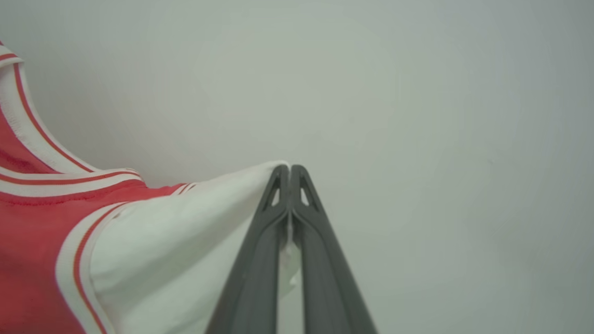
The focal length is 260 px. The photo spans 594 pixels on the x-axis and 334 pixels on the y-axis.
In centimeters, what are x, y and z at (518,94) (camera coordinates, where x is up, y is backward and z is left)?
(9.4, -32.3, -28.5)

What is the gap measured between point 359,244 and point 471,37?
31.9cm

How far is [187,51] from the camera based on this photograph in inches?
12.15

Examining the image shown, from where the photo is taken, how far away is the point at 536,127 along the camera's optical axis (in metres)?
0.333

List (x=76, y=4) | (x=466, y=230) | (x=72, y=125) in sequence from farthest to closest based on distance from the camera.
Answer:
(x=466, y=230) → (x=72, y=125) → (x=76, y=4)

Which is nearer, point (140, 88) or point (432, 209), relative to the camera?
point (140, 88)

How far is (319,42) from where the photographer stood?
309 millimetres

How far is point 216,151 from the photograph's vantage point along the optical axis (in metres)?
0.355

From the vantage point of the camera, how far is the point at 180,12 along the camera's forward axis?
0.961ft

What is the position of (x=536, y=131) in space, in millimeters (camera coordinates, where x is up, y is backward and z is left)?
(46, -335, -318)

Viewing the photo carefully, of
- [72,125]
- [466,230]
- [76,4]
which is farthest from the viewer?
[466,230]

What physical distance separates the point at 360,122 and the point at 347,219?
0.488 feet

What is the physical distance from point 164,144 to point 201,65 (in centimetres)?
12.6

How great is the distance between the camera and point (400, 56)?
0.318m

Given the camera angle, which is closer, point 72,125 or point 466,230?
point 72,125

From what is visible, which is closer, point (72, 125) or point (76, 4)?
point (76, 4)

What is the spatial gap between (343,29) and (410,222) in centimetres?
28.9

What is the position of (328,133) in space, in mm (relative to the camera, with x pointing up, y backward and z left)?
(46, -346, -43)

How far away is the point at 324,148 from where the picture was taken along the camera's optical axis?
354mm

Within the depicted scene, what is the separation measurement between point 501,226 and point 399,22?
344 mm

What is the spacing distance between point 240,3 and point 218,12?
1.11 inches

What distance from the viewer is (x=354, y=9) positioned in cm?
30.3

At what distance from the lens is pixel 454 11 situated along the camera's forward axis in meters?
0.299
